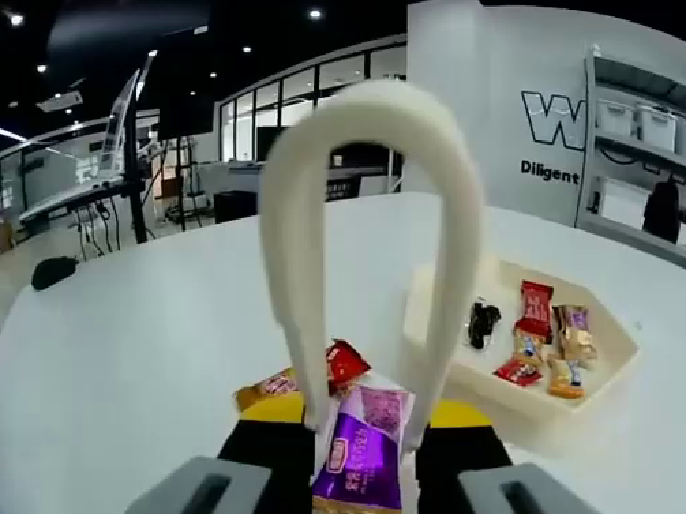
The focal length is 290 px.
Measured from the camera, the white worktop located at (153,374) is 16.3 cm away.
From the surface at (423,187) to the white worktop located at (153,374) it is 255.9 cm.
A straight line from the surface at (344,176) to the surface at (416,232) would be 180.1 cm long.
